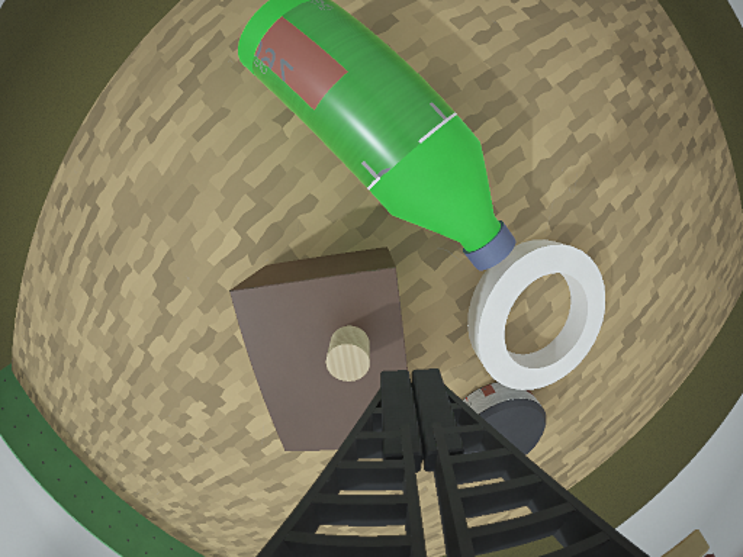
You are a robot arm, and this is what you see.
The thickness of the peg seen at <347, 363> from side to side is 0.8 inches.
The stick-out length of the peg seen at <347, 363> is 0.8 inches.
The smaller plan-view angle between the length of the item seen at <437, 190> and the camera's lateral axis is 48 deg.
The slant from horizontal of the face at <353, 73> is 1 deg.
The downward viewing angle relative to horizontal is 75 deg.
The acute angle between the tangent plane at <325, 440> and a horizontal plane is 0 deg.
